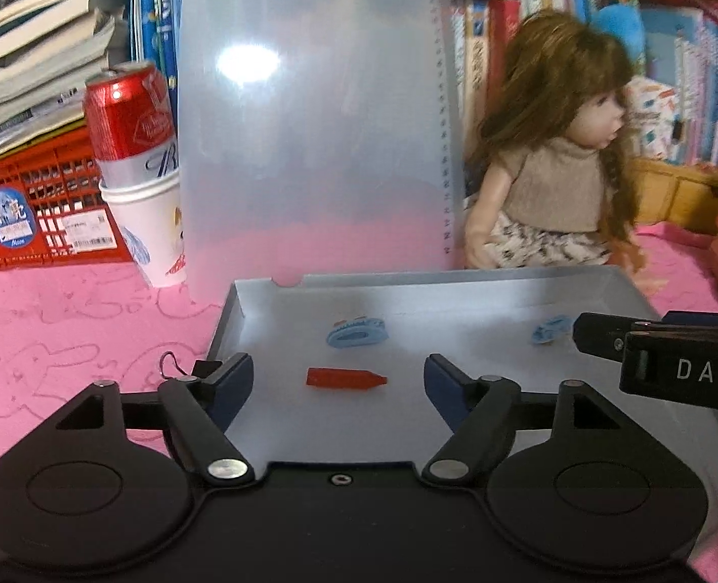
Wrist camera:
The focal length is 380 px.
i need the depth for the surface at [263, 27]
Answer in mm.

232 mm

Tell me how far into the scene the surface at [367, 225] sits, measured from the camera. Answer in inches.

11.4 in

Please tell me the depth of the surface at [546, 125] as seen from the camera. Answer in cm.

24.2 cm

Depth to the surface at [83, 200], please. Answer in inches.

11.3 in

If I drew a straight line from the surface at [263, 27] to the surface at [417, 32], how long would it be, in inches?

4.9 in

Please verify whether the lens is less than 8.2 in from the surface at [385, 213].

No

